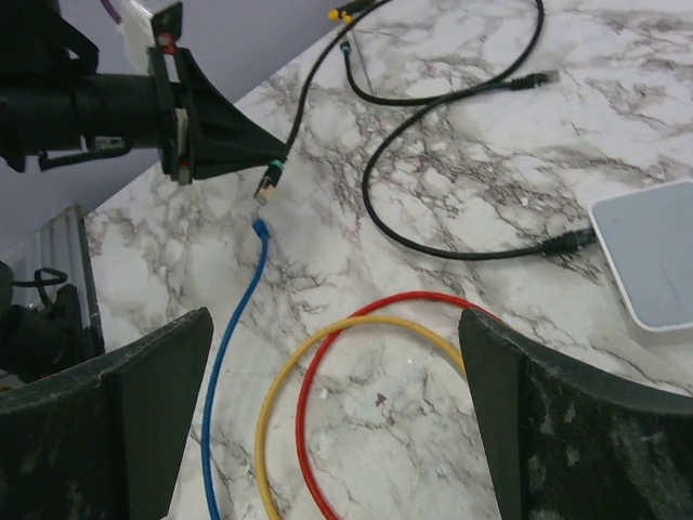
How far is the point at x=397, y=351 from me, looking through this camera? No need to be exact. Close to 12 inches.
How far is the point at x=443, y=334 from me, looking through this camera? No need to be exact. Close to 12 inches.
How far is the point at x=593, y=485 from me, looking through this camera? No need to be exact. Close to 3 inches.
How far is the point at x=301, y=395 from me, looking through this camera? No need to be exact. Close to 13 inches.
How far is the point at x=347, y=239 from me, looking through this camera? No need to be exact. Close to 16 inches.
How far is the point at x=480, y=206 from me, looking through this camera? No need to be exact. Close to 14 inches.
